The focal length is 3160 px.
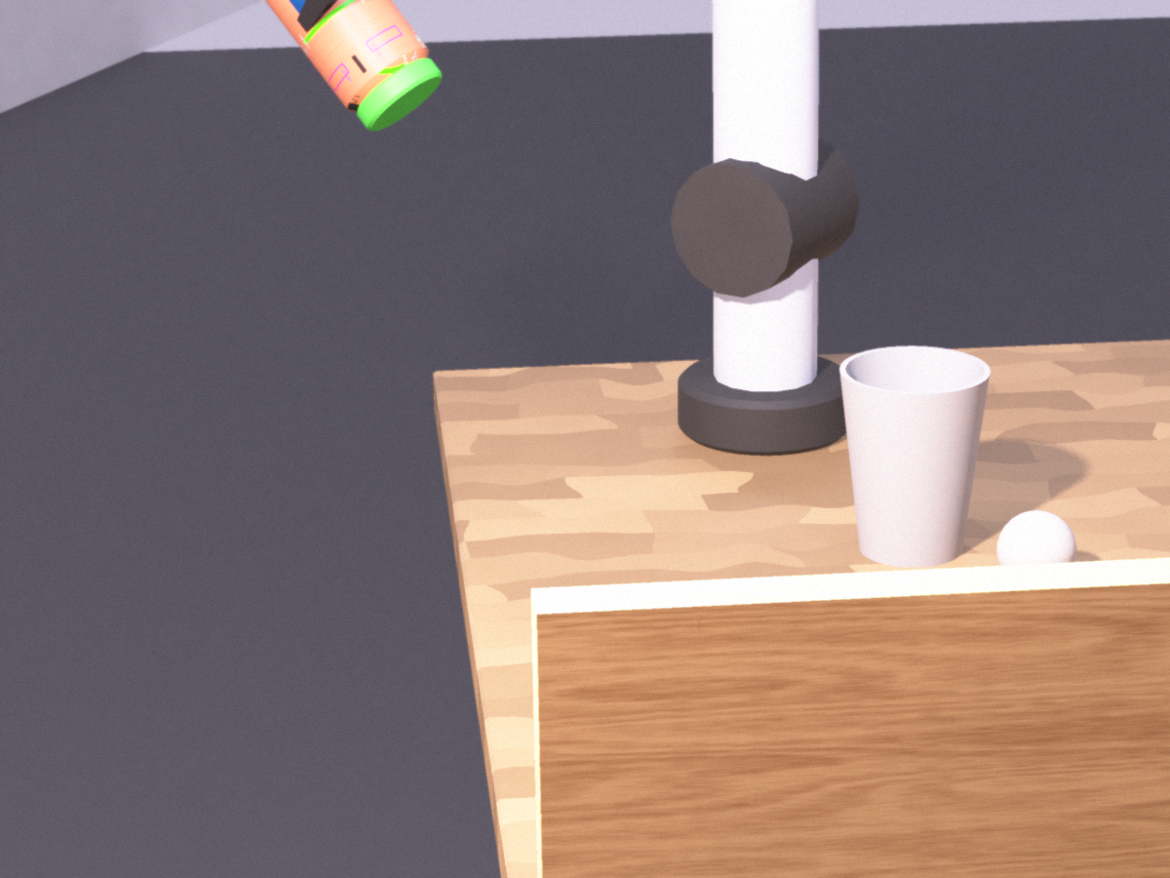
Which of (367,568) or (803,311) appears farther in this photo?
(367,568)

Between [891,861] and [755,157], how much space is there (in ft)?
3.004

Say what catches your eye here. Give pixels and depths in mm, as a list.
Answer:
- cup (913, 450): 1713 mm
- jar (366, 57): 2003 mm

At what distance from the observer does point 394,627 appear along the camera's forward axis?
3353 millimetres

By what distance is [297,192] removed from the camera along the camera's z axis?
5008mm

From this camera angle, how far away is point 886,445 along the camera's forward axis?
171.6 cm

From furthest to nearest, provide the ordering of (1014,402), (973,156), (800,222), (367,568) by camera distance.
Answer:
(973,156) > (367,568) > (1014,402) > (800,222)

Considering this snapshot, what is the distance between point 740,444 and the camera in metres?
1.913

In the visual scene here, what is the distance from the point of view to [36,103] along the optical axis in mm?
5594

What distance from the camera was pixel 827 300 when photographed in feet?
14.520

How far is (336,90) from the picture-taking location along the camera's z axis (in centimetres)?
202.4

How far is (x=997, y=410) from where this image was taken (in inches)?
78.33

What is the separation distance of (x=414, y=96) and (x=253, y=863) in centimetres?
103.6

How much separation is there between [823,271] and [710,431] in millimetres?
2662

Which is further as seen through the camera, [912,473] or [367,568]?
[367,568]

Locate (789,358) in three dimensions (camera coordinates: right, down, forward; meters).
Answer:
(0.124, -0.049, 1.919)

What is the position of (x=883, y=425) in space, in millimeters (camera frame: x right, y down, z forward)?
(162, -7, 1712)

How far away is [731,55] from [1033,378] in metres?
0.334
